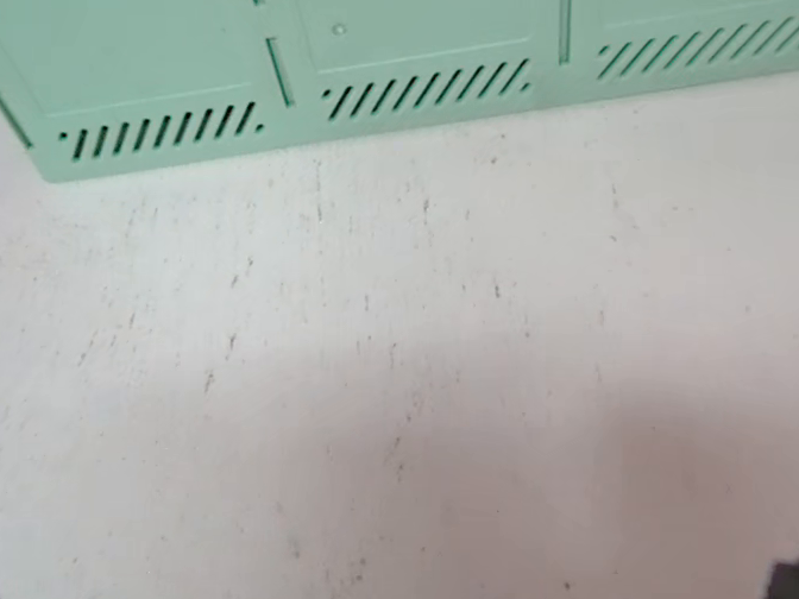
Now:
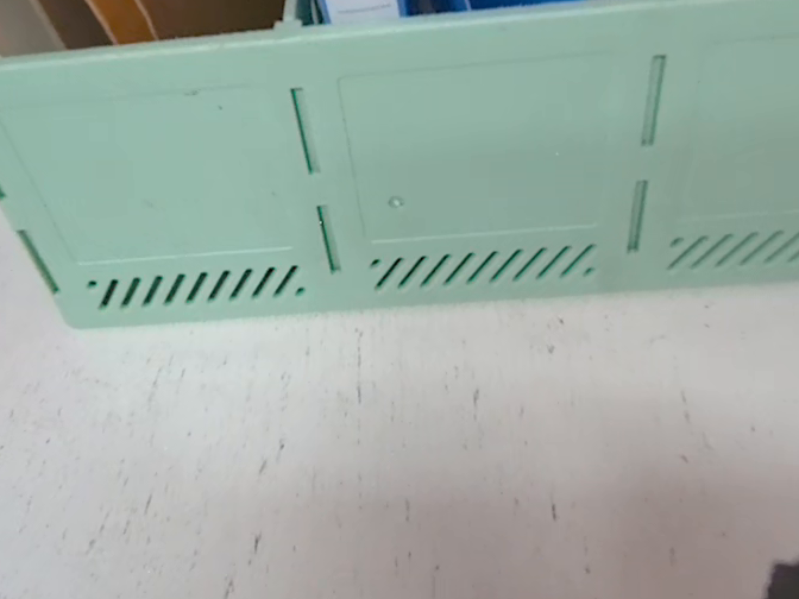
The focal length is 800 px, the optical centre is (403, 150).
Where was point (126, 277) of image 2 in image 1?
[94, 126]
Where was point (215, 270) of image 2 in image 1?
[178, 112]
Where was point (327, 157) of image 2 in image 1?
out of view
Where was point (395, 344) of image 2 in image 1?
[351, 169]
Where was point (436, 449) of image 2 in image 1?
[392, 251]
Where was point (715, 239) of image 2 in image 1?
[640, 46]
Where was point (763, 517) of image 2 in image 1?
[684, 278]
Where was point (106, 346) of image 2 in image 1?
[82, 194]
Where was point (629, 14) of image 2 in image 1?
out of view
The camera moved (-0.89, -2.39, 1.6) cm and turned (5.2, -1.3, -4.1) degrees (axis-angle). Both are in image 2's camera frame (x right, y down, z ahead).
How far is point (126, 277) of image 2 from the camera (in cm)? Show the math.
Same point in image 1: (94, 126)
Lens distortion: small, but non-square pixels can throw off triangulation
Estimated depth ≈ 22.0 cm
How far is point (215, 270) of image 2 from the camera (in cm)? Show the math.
Same point in image 1: (178, 112)
Lens distortion: small, but non-square pixels can throw off triangulation
Estimated depth ≈ 21.8 cm
